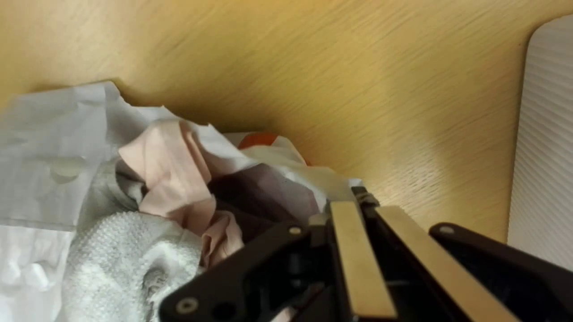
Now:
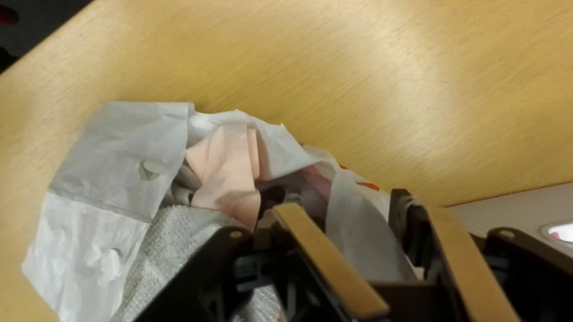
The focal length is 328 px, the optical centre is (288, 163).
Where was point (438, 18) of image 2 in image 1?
out of view
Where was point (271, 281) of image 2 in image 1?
on the gripper
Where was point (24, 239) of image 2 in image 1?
[11, 75]
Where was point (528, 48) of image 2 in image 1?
out of view
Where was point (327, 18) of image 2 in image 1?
out of view
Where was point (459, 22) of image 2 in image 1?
out of view
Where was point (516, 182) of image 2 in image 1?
out of view
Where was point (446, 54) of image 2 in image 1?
out of view
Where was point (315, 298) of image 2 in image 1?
on the gripper
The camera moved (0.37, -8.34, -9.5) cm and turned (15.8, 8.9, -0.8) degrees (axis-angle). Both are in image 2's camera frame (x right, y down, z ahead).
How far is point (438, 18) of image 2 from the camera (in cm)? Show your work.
Match in image 1: out of view, so can't triangulate
Depth by eye ≈ 31.9 cm
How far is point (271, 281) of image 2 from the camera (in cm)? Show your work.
Match in image 1: it moves with the camera, so can't triangulate
Depth by eye ≈ 11.8 cm
